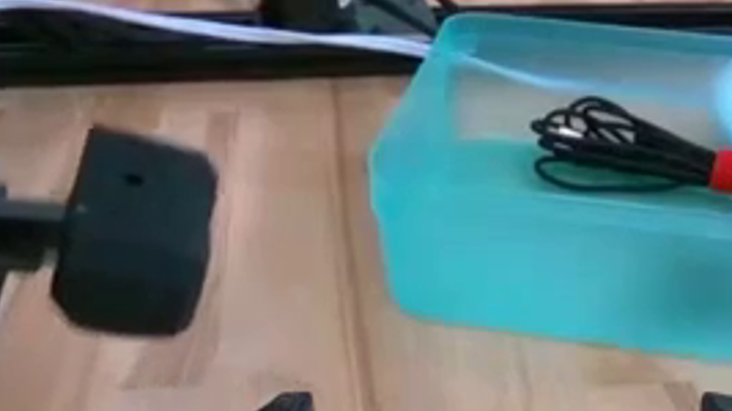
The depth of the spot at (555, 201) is 30.5 cm.
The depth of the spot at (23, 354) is 33.5 cm.
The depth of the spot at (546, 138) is 45.2 cm.
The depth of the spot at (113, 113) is 51.5 cm.
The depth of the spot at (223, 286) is 37.1 cm.
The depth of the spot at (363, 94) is 53.6 cm.
